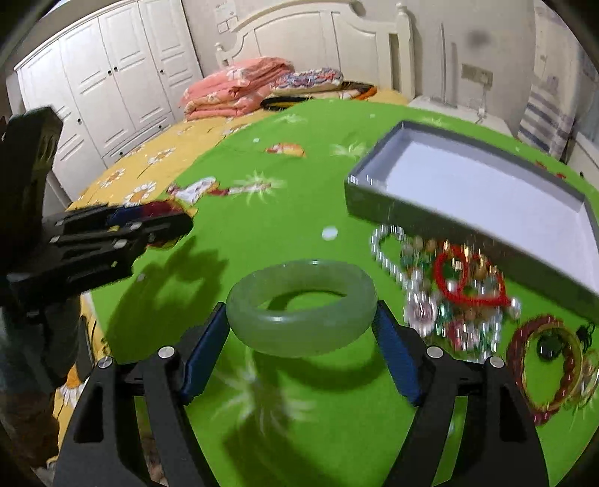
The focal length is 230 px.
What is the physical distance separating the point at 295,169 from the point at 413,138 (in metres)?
0.159

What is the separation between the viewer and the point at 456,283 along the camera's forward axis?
0.117 m

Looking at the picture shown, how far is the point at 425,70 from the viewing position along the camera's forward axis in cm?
81.4

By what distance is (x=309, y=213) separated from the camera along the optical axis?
204mm

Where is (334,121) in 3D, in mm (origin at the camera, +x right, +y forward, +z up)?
(56, 346, 213)

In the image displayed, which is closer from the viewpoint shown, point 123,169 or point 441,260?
point 441,260

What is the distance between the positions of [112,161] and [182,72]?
106.9 centimetres

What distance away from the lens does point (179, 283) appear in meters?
0.179

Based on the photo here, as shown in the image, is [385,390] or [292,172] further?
[292,172]

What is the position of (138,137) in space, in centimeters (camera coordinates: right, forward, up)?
(-146.9, 152.2, 99.5)

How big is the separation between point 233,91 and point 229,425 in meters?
1.383

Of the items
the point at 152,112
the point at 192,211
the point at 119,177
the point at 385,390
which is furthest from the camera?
the point at 152,112

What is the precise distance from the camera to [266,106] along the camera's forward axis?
104.8 cm

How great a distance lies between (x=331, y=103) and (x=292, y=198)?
0.341 metres

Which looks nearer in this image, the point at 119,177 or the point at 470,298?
the point at 470,298

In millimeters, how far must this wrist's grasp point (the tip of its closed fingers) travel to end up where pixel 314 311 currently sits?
39

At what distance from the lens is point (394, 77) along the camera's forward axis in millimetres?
941

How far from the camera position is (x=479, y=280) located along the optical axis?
4.53 inches

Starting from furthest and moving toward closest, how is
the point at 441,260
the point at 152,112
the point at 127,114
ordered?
the point at 152,112, the point at 127,114, the point at 441,260

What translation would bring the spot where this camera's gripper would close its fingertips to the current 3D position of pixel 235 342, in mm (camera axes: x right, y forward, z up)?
(-44, 9, -26)

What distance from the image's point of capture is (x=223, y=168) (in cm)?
29.9

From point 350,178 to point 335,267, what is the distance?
0.077 meters

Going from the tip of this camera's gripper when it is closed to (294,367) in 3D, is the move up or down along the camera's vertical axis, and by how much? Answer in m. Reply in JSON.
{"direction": "down", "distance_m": 0.033}

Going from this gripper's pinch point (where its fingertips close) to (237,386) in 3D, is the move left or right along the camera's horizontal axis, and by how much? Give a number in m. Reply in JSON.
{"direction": "left", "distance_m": 0.039}

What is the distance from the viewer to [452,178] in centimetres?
19.8

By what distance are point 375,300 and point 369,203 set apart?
0.283ft

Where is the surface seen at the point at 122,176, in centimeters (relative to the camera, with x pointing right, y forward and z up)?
(-98.6, 94.9, 39.2)
